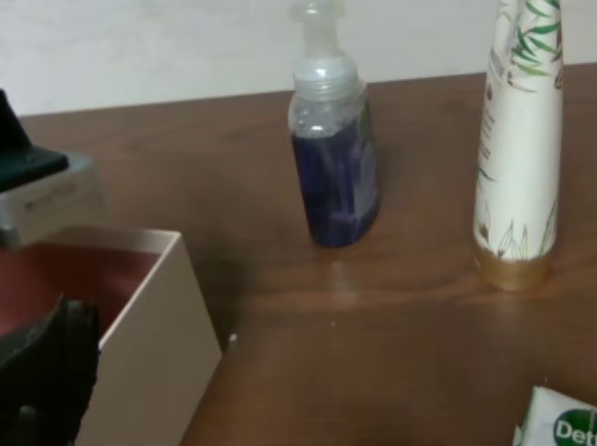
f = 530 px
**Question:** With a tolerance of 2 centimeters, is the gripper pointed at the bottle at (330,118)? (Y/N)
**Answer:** N.

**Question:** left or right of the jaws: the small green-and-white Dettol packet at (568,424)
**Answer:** Right.

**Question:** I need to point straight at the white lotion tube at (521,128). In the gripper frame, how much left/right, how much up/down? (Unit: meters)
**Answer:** Right: 0.084 meters; down: 0.026 meters.

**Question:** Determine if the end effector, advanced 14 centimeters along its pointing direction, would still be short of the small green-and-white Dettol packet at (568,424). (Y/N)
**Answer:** N.

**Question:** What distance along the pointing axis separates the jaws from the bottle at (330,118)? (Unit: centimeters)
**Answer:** 23.5 centimeters.

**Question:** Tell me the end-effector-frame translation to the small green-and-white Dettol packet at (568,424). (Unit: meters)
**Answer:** Right: 0.089 meters; down: 0.120 meters; forward: 0.080 meters.

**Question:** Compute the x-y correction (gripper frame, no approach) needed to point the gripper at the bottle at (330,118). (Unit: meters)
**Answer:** Left: 0.015 meters; down: 0.043 meters.

